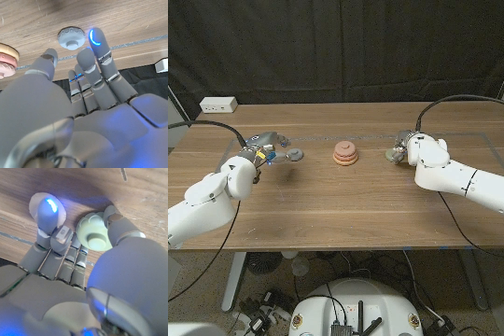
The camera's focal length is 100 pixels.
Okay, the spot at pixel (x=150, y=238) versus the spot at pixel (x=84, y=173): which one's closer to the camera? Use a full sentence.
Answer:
Looking at the spot at pixel (x=150, y=238) and the spot at pixel (x=84, y=173), what sits nearer the lens is the spot at pixel (x=84, y=173).
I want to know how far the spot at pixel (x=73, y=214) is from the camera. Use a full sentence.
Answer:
The camera sees the spot at pixel (x=73, y=214) at a depth of 12.2 centimeters.
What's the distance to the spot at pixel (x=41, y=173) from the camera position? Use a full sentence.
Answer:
The camera's distance to the spot at pixel (x=41, y=173) comes out to 9.4 centimeters.
